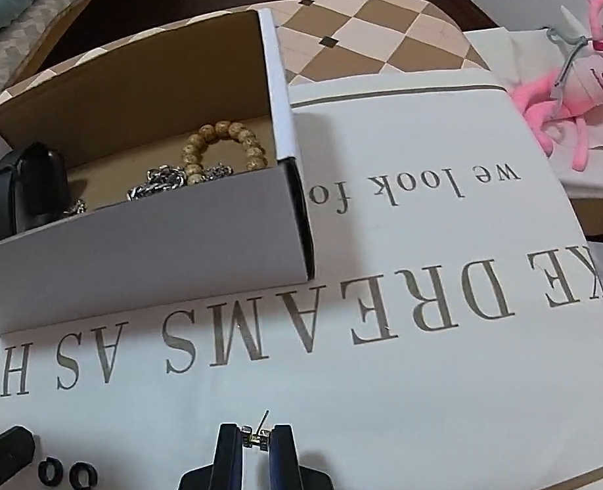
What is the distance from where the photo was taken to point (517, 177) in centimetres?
19.5

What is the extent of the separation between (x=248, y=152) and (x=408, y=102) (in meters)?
0.10

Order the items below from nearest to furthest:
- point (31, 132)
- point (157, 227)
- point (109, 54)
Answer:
point (157, 227), point (109, 54), point (31, 132)

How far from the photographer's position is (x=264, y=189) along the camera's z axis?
0.12 metres

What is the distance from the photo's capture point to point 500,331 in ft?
0.50

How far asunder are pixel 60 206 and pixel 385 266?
0.609 feet

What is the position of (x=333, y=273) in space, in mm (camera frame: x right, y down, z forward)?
(14, 12, 173)

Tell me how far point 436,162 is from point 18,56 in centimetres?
70.4

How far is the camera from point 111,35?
1425 mm

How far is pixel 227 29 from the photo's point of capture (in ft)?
0.61

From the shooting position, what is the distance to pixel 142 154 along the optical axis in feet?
0.75

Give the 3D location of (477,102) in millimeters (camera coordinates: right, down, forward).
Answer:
(111, -95, 230)

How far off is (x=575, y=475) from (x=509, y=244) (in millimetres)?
106

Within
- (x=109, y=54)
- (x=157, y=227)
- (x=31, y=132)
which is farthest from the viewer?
(x=31, y=132)

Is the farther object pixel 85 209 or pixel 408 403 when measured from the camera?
pixel 85 209

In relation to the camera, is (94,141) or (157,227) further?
(94,141)

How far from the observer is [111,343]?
6.53 inches

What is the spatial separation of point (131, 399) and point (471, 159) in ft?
0.67

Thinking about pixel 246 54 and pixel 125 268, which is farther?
pixel 246 54

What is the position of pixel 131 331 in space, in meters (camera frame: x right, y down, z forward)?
(-0.077, 0.037, 0.168)

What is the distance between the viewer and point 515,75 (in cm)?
64.3

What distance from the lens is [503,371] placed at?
0.14m

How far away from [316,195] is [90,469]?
0.16 meters
